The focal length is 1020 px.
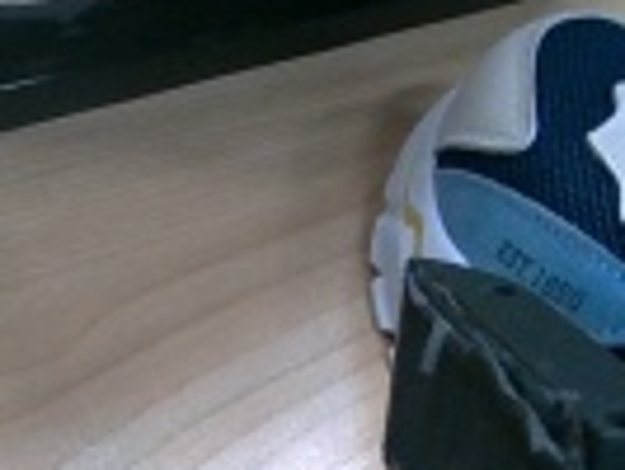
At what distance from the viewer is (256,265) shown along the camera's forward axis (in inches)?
9.02

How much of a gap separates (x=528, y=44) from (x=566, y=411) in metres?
0.172

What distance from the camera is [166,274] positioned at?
0.216m

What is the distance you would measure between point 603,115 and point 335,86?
0.274 feet

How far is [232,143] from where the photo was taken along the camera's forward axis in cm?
25.6

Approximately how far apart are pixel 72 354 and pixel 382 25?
0.532ft

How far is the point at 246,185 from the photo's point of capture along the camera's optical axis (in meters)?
0.247

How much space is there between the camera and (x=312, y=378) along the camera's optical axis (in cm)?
21.2

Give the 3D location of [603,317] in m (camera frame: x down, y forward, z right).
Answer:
(0.015, 0.185, 0.047)

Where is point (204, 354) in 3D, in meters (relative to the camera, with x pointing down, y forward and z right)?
(0.024, 0.205, -0.022)

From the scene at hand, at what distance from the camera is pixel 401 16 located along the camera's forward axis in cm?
31.9

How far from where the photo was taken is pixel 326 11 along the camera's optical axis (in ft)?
0.967

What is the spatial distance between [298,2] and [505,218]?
110mm

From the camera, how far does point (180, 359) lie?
202mm

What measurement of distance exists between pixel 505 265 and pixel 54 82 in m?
0.106

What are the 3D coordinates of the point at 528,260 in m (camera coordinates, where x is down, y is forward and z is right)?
(0.005, 0.202, 0.038)

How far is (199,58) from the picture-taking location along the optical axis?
0.866 feet
